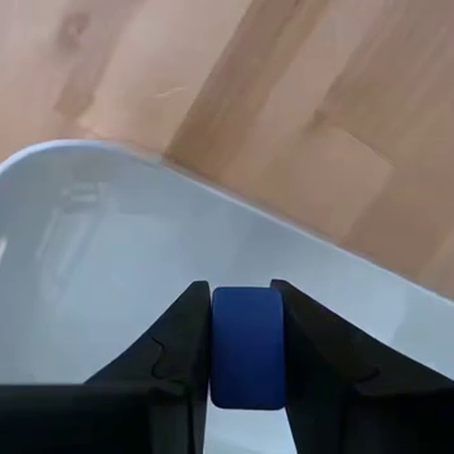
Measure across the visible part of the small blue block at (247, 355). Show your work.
True size ≈ 2.4 cm
Edges: (247, 286), (247, 409)
Apparent size = 409 - 286 = 123 px
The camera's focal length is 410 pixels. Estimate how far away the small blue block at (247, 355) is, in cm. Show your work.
Distance = focal length * true size / apparent size = 410 * 2.4 / 123 = 8.0 cm
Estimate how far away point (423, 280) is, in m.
0.21
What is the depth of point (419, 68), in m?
0.17
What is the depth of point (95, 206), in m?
0.17
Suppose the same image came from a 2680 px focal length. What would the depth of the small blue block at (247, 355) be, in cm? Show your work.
Distance = focal length * true size / apparent size = 2680 * 2.4 / 123 = 52.3 cm
